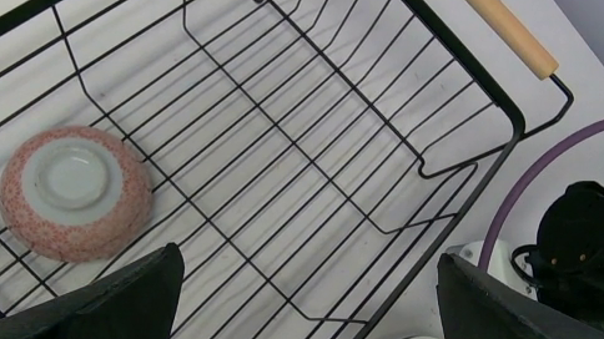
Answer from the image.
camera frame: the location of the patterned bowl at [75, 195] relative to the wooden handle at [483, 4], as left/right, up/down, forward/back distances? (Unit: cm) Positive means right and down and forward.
-31, 15, -2
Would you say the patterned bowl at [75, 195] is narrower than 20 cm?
Yes
